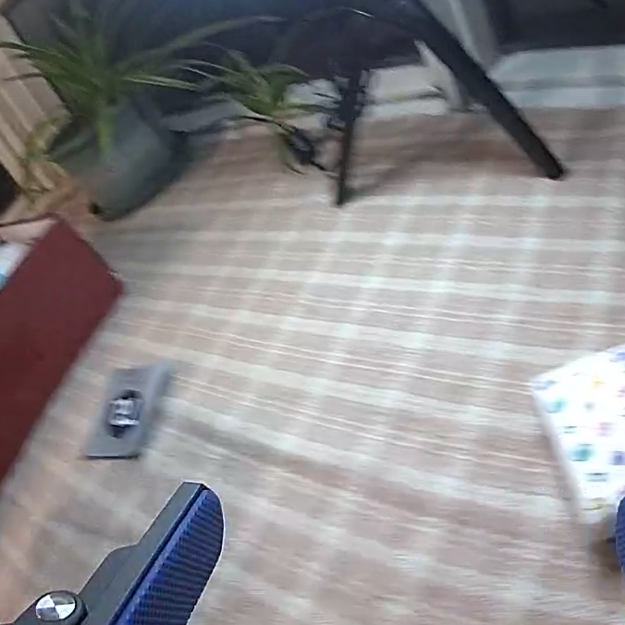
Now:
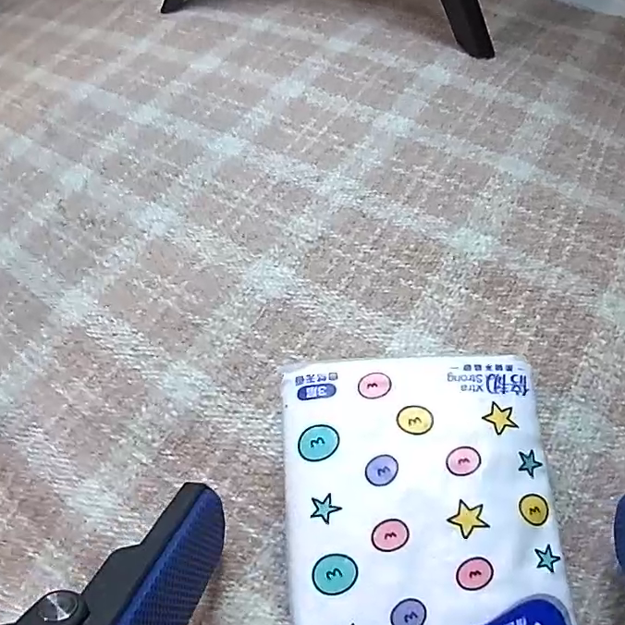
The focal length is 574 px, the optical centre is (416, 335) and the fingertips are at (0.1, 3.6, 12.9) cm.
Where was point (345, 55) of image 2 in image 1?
[479, 207]
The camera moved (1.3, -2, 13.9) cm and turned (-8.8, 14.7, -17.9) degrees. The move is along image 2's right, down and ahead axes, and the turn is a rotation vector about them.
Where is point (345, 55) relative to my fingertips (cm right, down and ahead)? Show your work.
Match in image 1: (479, 207)
Lens distortion: too large to triangulate
Depth by eye: about 22.7 cm
Right of the camera: about -3.1 cm
Down from the camera: about -12.2 cm
Offset = (right, down, depth) - fingertips = (-3.1, -12.2, 22.7) - (0.1, 3.6, 12.9) = (-3.2, -15.8, 9.8) cm
Between the fingers? no
